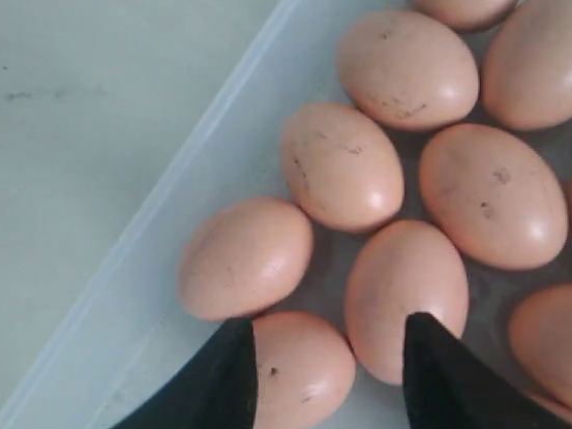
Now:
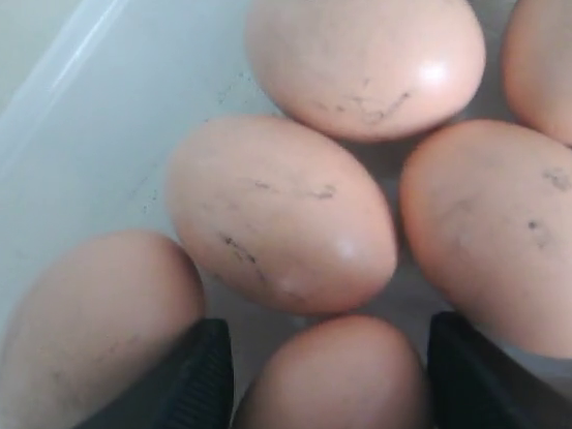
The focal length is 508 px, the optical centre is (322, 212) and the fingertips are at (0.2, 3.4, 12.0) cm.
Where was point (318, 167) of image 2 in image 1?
[357, 135]
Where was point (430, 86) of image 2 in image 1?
[441, 101]
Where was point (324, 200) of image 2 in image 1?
[352, 154]
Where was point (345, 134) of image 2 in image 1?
[385, 122]
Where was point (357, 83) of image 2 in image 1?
[397, 92]
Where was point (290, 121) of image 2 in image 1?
[354, 109]
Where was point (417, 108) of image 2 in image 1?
[431, 113]
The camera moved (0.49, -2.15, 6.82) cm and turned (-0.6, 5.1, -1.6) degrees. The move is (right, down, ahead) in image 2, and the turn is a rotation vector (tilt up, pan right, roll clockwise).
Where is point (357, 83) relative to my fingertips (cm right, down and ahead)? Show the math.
Same point in image 1: (397, 92)
Lens distortion: too large to triangulate
Depth by eye ≈ 10.5 cm
Right of the camera = (x − centre x) × depth / focal length = (357 − 322) × 10.5 / 508 = 0.7 cm
Down from the camera = (y − centre y) × depth / focal length = (83 − 212) × 10.5 / 508 = -2.7 cm
From the fingertips = (right, down, depth) − fingertips = (0.7, -2.7, 10.5) − (0.2, 3.4, 12.0) = (0.5, -6.1, -1.5) cm
Is that point where the fingertips would close? no
